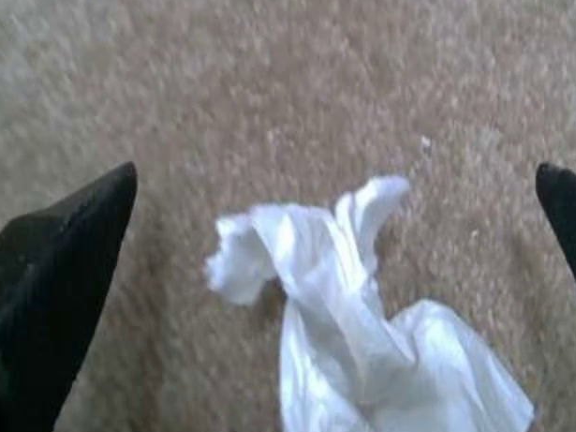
1. How far away does the point at [95, 230] sit from the point where this was shot (centimeters)?
Approximately 10.0 cm.
2. What distance separates the point at [324, 155] from the camera (centimeters)?
Approximately 15.4 cm.
3. Tell me how far into the scene the point at [541, 10] sits, measured from the camera. I need it in centimeters.
Approximately 19.0 cm.
